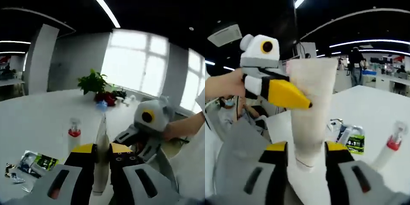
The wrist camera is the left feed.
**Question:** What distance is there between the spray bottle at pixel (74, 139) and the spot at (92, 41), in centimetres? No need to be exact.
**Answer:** 285

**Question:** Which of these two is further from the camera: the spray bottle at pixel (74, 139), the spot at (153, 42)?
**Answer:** spot at (153, 42)

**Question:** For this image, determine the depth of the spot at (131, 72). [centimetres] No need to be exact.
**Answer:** 215

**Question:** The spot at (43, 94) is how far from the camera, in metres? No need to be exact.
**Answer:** 0.95

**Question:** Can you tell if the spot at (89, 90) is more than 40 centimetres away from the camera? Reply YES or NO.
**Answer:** YES.

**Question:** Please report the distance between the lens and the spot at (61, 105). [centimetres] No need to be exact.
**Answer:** 79

